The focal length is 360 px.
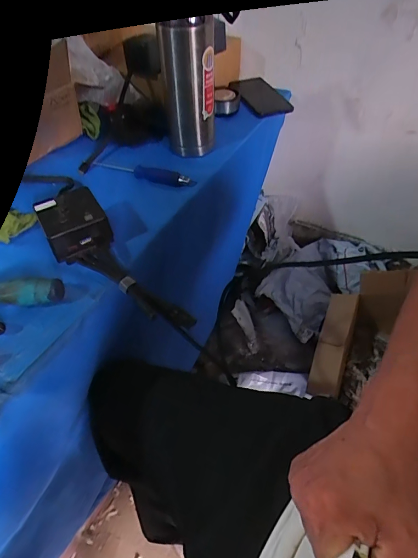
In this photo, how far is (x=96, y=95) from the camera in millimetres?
661

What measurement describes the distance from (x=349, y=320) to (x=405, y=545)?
0.66 metres

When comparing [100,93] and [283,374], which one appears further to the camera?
[283,374]

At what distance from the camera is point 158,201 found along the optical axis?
0.53 metres

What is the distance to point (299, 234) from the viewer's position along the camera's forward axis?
1039mm

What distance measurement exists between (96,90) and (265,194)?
0.49 m

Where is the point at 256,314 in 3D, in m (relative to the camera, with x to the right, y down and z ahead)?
(0.136, 0.102, 1.021)

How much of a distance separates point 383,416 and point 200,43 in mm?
511

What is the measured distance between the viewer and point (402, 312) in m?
0.29

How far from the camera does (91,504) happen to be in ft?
2.05

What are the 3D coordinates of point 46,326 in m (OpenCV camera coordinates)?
(-0.173, 0.050, 0.385)

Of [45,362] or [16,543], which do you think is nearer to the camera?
[45,362]

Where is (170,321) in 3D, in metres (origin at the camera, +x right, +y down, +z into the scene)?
(-0.042, 0.047, 0.402)

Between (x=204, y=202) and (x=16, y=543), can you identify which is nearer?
(x=16, y=543)

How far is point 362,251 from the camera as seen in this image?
0.92 meters

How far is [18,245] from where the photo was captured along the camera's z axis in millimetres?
468

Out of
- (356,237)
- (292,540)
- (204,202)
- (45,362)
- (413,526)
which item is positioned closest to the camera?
(413,526)

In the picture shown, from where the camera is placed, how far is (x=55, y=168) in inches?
23.33

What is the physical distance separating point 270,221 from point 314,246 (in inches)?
5.27

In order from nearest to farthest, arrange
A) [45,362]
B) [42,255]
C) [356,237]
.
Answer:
1. [45,362]
2. [42,255]
3. [356,237]

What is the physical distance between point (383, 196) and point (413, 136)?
0.18 metres

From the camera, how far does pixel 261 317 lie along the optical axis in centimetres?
101.6

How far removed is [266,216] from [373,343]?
0.45 m
